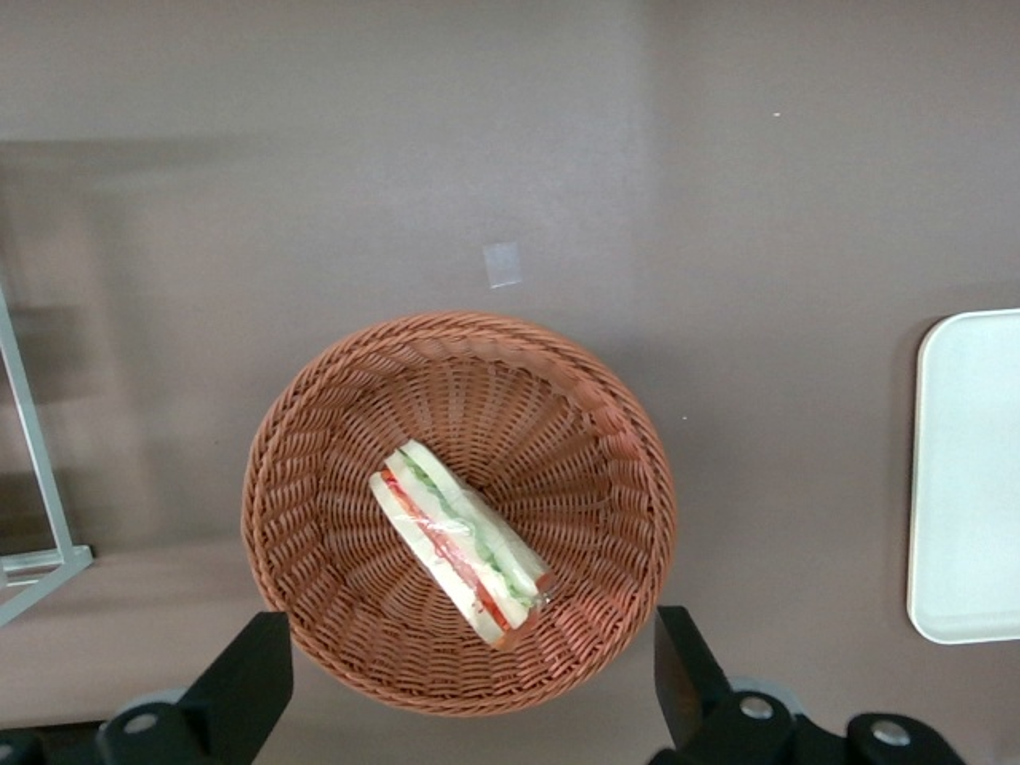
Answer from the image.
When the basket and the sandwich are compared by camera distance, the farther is the basket.
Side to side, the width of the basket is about 294mm.
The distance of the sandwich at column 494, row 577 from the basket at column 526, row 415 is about 125mm.
